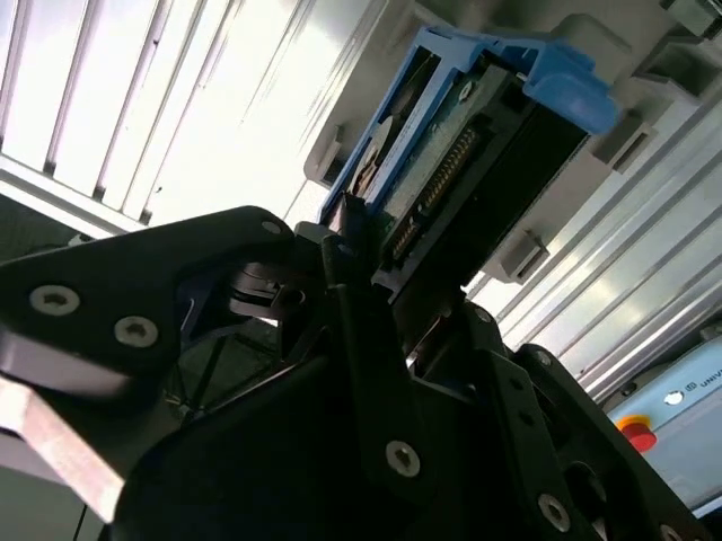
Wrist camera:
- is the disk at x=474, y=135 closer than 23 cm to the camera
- Yes
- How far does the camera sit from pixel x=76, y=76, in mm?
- Roughly 321 mm from the viewpoint.
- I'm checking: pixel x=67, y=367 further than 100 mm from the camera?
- No
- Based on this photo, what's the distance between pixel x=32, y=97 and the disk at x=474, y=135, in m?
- Estimated: 0.361 m.
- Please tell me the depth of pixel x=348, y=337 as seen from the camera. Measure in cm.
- 8.3 cm from the camera.
